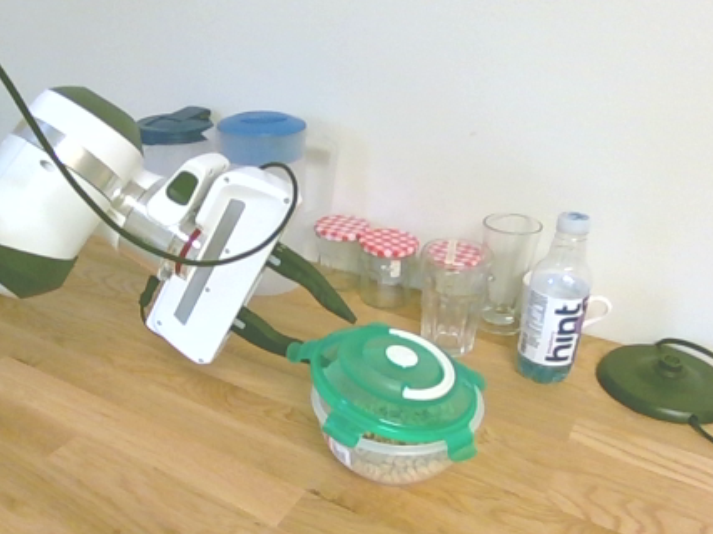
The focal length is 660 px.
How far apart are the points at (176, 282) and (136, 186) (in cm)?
9.8
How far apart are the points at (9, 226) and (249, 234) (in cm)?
19.9
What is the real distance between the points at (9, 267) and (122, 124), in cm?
14.6
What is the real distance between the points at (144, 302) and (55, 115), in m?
0.213
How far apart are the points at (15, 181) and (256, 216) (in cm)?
19.7
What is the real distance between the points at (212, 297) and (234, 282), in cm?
2.9
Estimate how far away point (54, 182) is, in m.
0.505
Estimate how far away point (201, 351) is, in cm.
65.2
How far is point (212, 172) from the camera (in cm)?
57.9
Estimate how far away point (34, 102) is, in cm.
51.7
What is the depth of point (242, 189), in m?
0.579
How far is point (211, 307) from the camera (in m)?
0.632
